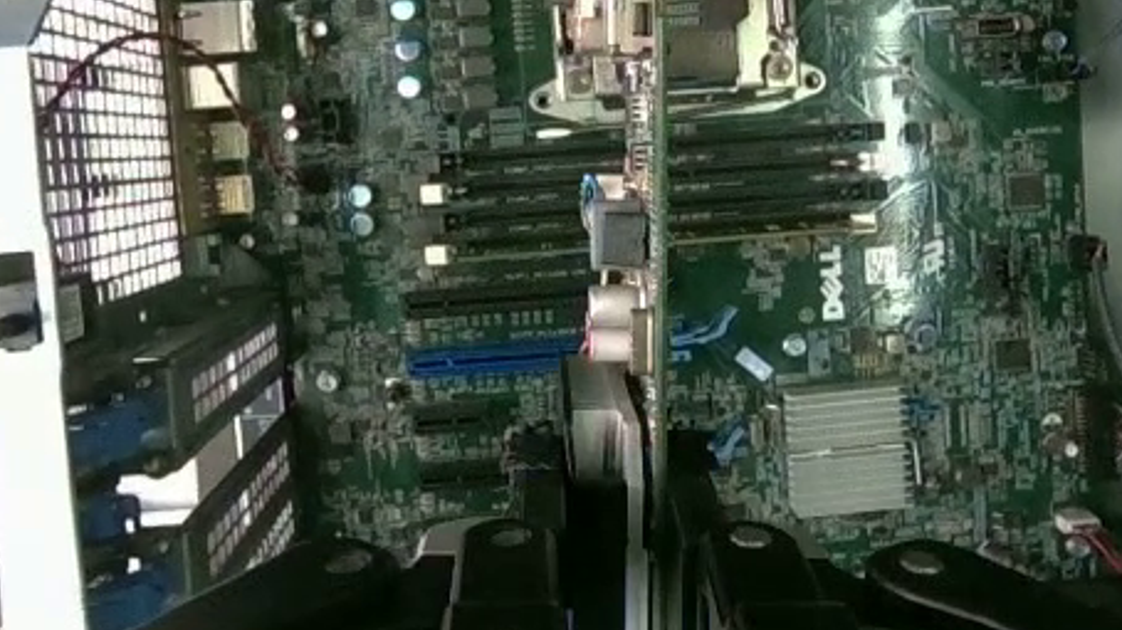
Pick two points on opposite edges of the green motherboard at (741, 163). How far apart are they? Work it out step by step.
Physical span ≈ 30.4 cm
Edge pixels: (202, 181), (1079, 153)
Apparent span = √((1079 - 202)² + (181 - 153)²) = 877 px
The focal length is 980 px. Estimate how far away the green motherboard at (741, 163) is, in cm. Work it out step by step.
Distance = focal length × physical span / apparent span = 980 × 30.4 / 877 = 34.0 cm
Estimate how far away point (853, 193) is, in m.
0.34
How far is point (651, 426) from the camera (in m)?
0.14
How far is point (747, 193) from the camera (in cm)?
33.9
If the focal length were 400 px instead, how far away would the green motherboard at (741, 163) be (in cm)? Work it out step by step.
Distance = focal length × physical span / apparent span = 400 × 30.4 / 877 = 13.9 cm
